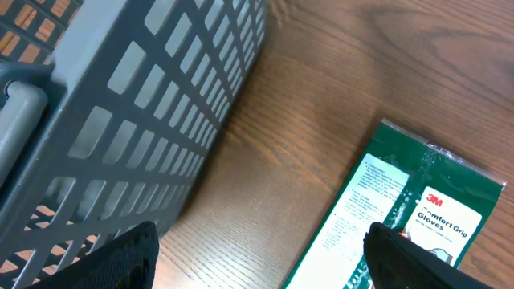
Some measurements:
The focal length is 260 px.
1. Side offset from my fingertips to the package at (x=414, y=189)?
Right: 169 millimetres
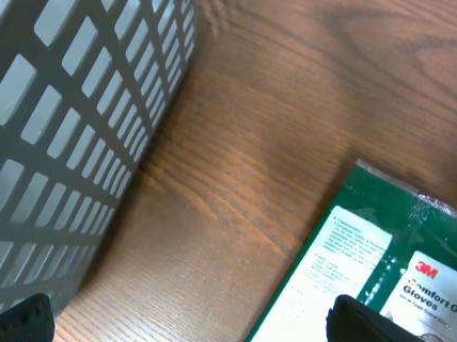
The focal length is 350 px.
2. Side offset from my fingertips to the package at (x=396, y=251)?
Right: 170 millimetres
